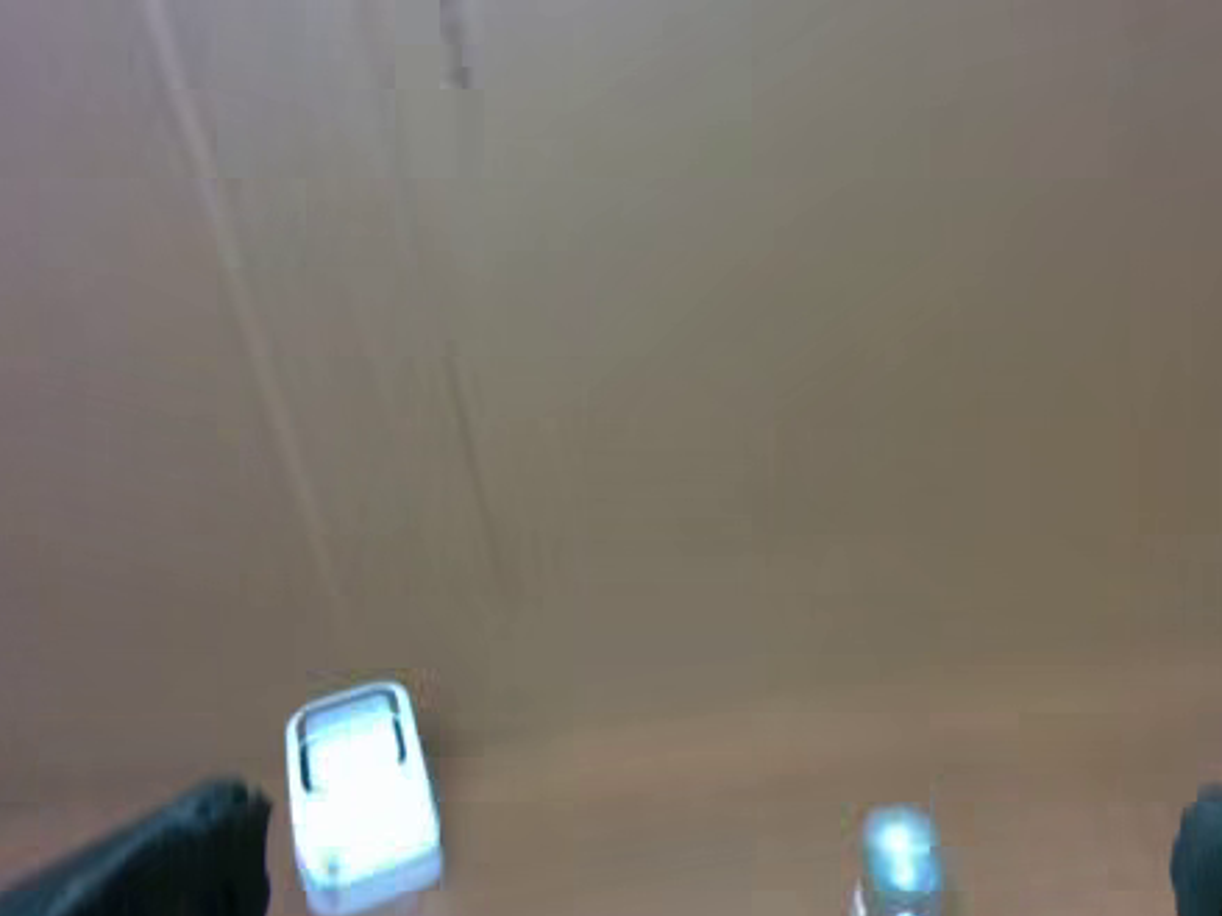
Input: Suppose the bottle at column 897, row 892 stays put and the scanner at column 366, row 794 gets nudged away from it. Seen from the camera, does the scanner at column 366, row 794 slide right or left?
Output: Left.
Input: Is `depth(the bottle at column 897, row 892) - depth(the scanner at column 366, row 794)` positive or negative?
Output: Negative.
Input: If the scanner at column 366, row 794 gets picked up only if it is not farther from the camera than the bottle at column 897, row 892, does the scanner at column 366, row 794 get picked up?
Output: No.
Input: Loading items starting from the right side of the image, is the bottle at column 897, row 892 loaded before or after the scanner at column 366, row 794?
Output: Before.
